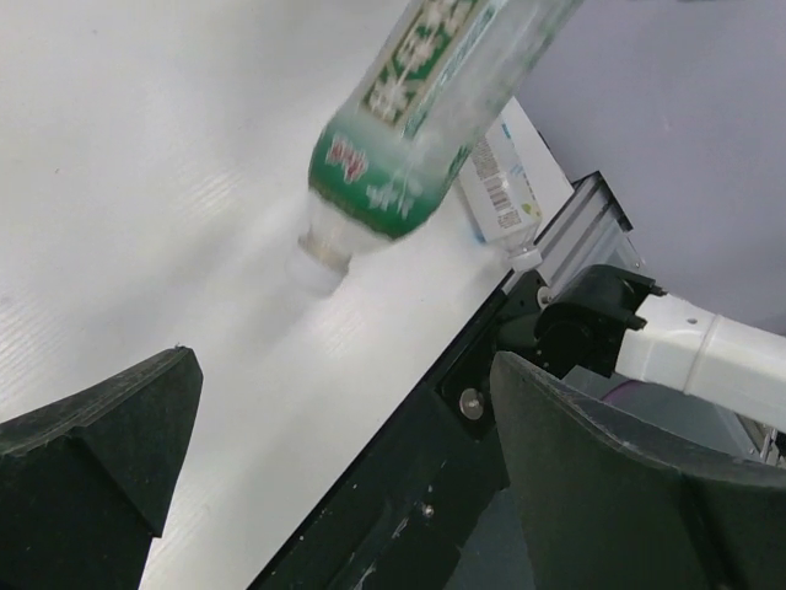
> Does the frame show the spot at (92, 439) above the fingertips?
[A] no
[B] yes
A
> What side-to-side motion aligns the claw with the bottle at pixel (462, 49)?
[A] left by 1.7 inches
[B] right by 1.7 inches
B
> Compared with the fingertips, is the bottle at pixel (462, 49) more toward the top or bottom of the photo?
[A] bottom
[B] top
B
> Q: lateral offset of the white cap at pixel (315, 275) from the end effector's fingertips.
Left by 0.7 inches.
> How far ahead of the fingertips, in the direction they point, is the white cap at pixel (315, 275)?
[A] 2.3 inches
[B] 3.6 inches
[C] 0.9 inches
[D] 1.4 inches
B
